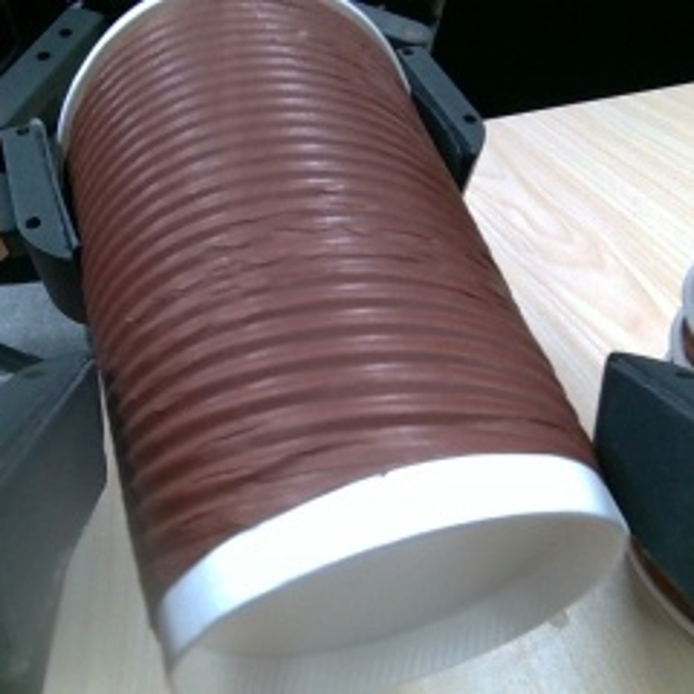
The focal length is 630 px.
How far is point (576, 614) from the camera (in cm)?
17.9
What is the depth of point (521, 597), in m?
0.095
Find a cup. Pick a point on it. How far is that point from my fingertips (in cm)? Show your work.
Where the fingertips would meet: pixel (340, 382), depth ≈ 11.2 cm
Cup: pixel (302, 331), depth ≈ 8.1 cm
Forward = object depth - fingertip depth = 8.1 - 11.2 = -3.1 cm
Right of the fingertips ≈ -0.7 cm
Down from the fingertips ≈ -0.8 cm
Total distance = √(forward² + right² + down²) = √((-3.1)² + (-0.7)² + (-0.8)²) = 3.3 cm
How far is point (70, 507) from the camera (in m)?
0.083
